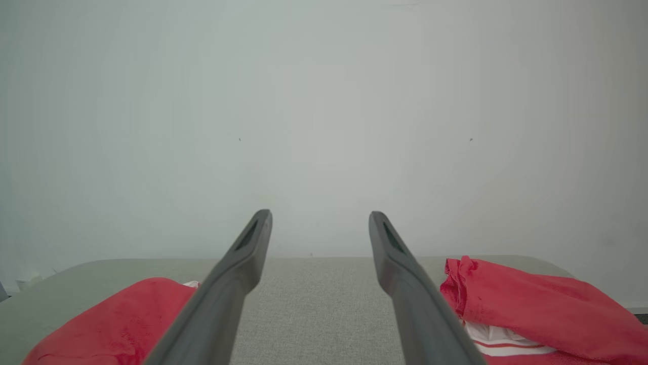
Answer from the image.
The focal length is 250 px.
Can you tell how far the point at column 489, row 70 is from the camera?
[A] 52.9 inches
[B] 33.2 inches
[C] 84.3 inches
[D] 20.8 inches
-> D
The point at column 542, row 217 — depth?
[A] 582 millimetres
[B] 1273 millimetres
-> A
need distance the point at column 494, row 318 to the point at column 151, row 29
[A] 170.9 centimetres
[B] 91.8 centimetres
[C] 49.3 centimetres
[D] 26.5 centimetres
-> B
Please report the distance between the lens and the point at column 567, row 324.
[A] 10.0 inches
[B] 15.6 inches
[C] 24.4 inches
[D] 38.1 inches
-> A
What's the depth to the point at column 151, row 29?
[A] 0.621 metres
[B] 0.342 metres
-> A
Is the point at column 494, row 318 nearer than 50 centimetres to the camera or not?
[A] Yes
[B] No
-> A
